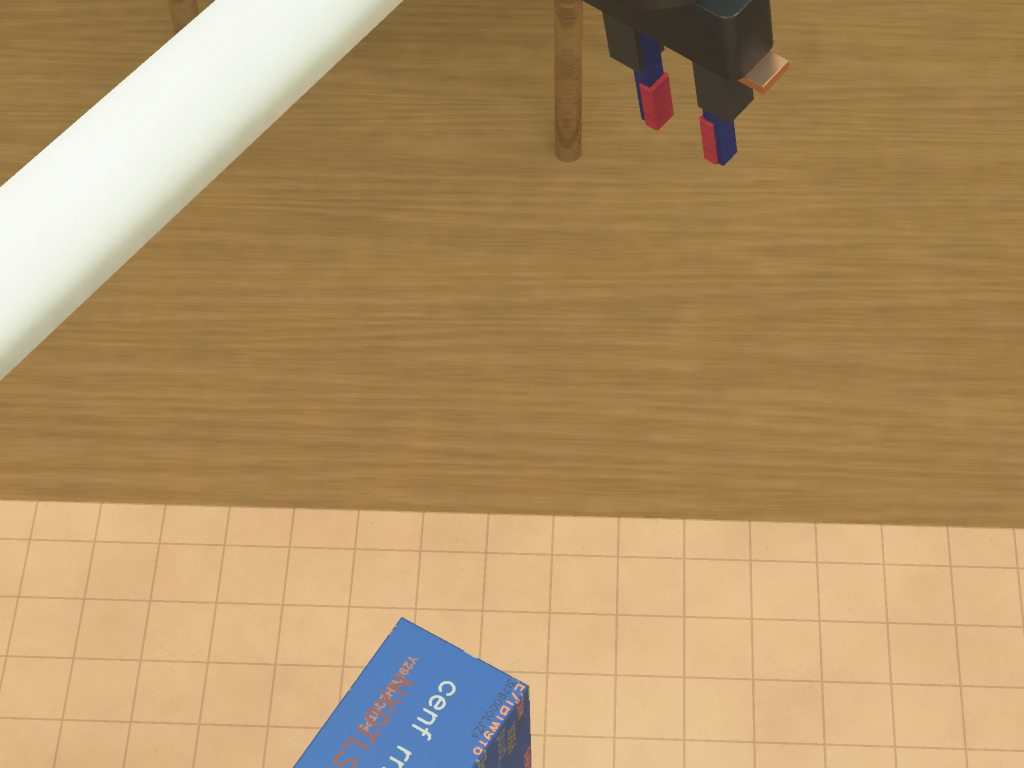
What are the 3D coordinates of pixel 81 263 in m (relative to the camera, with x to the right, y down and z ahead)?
(-0.129, -0.036, 0.643)

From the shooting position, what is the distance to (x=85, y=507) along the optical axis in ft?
3.479

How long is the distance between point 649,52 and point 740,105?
55 mm

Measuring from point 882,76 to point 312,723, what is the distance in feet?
4.786

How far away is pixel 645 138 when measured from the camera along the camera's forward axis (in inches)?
88.03

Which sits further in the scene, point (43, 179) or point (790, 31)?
point (790, 31)

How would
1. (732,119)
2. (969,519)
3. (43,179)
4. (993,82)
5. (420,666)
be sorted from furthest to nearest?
(993,82), (969,519), (732,119), (420,666), (43,179)

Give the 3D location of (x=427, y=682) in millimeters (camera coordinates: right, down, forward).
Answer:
(-30, 107, 770)

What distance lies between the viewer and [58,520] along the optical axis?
105.6 cm

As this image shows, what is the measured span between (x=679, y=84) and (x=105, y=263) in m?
1.678

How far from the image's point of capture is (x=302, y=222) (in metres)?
2.181

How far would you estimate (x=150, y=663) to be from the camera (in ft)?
3.315

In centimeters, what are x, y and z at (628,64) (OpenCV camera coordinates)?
(5.7, -15.6, 105.1)

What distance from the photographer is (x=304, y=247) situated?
216.2cm

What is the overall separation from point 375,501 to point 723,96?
1034 mm

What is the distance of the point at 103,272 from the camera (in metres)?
0.654

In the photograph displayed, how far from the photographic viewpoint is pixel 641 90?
106.6 cm

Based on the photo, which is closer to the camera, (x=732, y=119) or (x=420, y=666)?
(x=420, y=666)

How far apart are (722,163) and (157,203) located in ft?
1.505

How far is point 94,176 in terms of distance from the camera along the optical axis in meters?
0.650

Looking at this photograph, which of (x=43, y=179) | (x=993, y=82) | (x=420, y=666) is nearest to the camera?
(x=43, y=179)

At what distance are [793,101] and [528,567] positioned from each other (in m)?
1.317

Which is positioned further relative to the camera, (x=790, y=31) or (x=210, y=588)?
(x=790, y=31)
